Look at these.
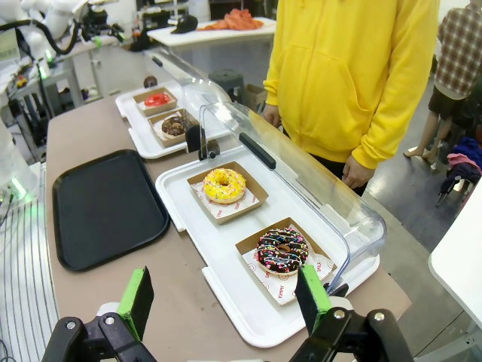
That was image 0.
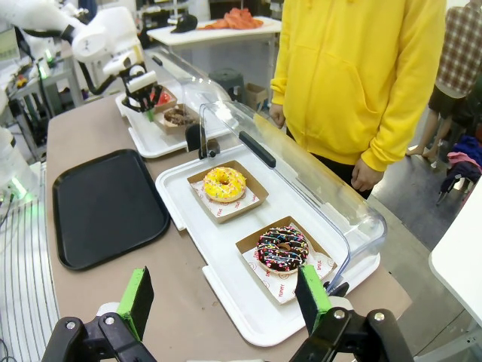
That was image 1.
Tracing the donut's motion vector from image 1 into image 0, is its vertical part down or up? down
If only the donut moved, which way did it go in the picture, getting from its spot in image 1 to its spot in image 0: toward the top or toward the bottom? toward the bottom
